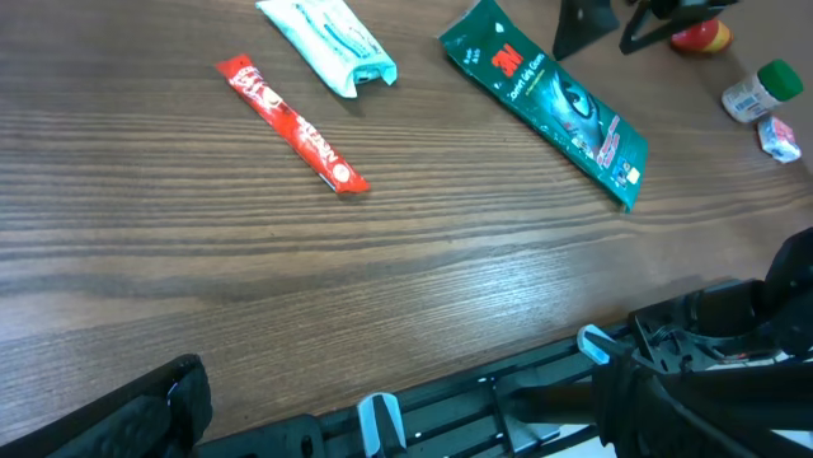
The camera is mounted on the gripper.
the packet seen at x=332, y=38 left/right of gripper	Left.
axial distance tip to the packet seen at x=332, y=38	33.3 cm.
